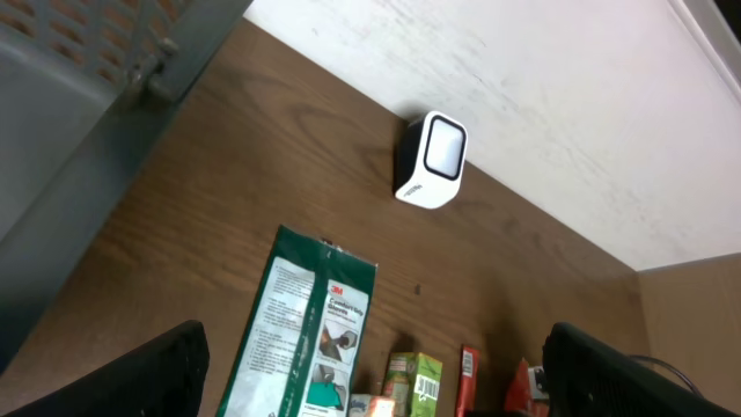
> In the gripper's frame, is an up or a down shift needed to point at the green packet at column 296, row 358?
down
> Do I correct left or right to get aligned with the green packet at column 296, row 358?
left
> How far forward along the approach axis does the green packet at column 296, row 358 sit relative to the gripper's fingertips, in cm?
21.0
